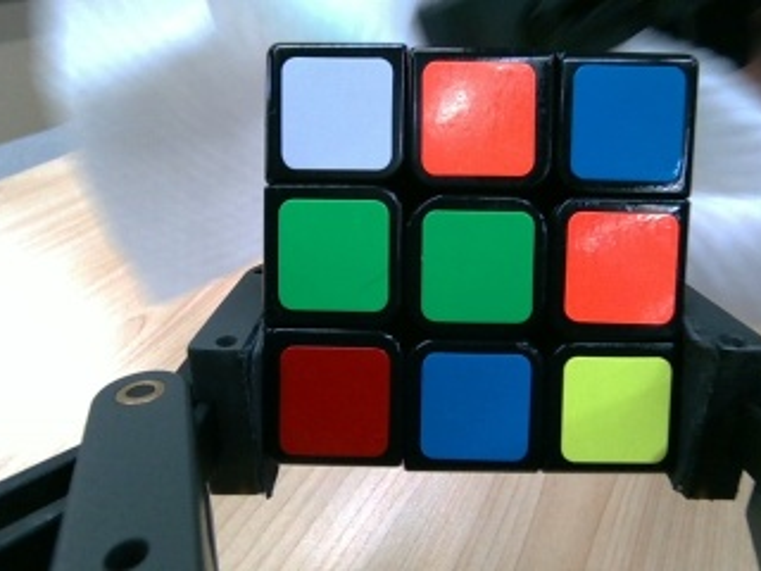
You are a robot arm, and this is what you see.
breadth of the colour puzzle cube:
63mm.
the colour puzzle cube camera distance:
76mm.
